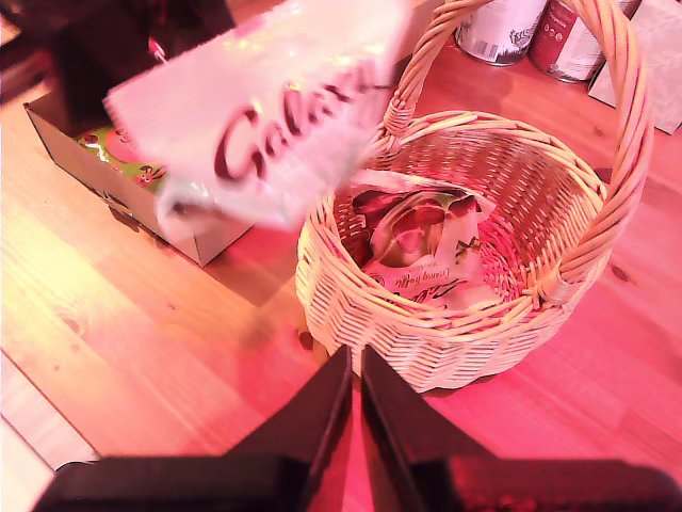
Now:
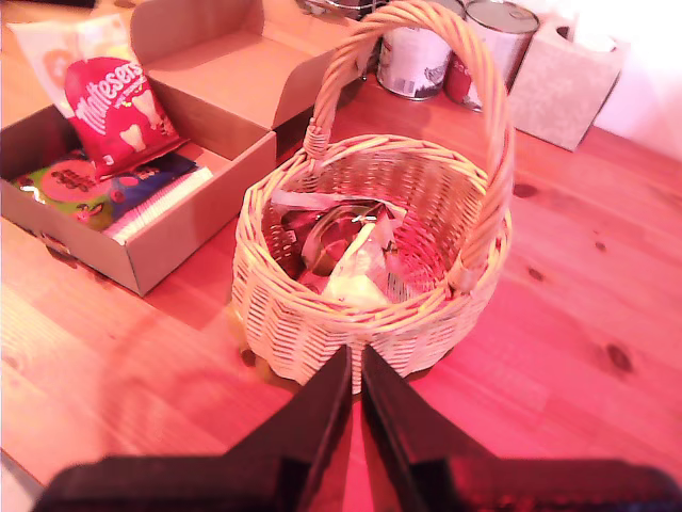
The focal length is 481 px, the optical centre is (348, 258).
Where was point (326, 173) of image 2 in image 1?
[403, 150]
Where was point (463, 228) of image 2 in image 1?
[548, 221]
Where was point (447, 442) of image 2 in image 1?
on the gripper
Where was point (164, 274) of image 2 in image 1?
[225, 245]
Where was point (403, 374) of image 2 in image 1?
[471, 380]
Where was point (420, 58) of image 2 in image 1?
[507, 18]
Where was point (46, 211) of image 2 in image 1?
[110, 172]
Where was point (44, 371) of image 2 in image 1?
[104, 337]
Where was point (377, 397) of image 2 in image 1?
on the gripper
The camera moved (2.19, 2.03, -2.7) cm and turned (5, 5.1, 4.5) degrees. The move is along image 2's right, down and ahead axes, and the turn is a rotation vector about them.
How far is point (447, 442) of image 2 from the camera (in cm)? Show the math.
Match in image 1: it moves with the camera, so can't triangulate
Depth by eye: about 8.2 cm
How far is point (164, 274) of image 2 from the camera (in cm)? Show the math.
Match in image 1: (225, 245)
Lens distortion: small
Corrected for the turn = (225, 245) rotated by (-5, -5.1, -4.5) degrees = (179, 299)
Shift in y = 299 - 274 = 25 px
Pixels from centre = 299 - 258 = 41 px
Depth = (focal length * move down - pixels from centre * move ahead) / shift = (481 * 2.03 - 41 * (-2.7)) / 25 = (976.43 - (-110.7)) / 25 = 1087.13 / 25 = 43.5 cm
